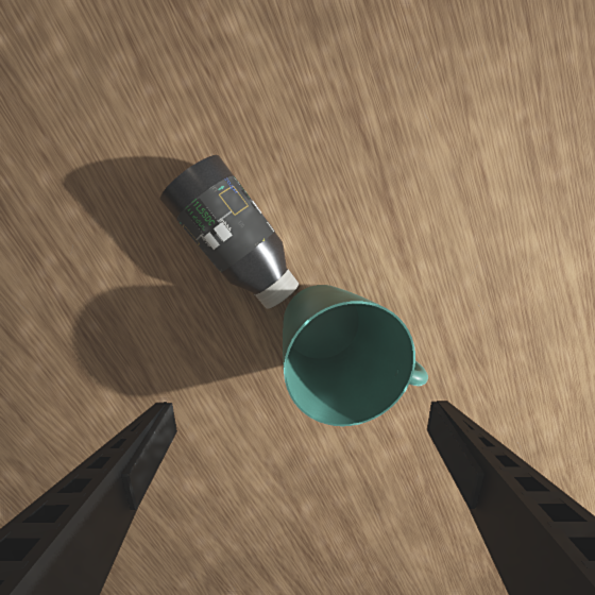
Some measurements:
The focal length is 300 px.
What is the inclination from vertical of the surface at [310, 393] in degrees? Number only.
4
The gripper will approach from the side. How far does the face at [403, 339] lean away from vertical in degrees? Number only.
3
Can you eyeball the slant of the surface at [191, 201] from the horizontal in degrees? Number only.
15
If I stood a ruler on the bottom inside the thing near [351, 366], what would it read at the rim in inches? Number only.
3.1
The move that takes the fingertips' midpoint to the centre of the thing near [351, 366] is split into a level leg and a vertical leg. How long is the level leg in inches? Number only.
1.4
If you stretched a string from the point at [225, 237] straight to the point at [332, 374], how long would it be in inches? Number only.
5.1
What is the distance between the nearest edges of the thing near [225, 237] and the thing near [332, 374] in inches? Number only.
0.3
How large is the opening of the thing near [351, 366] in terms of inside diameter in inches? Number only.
2.9
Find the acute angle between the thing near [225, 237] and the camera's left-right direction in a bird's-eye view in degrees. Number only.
54
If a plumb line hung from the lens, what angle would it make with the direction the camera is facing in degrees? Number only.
16
